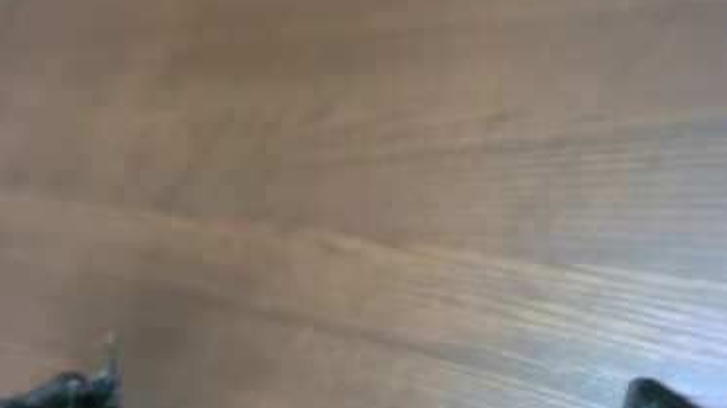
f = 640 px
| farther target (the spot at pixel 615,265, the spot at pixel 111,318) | the spot at pixel 111,318 |
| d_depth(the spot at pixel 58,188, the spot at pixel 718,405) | 39.4 cm |
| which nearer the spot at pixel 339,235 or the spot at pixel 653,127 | the spot at pixel 653,127 |
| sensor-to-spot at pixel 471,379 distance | 45.8 cm |
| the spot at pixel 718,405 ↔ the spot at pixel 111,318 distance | 53.7 cm |
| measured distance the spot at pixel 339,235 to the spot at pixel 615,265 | 22.7 cm |
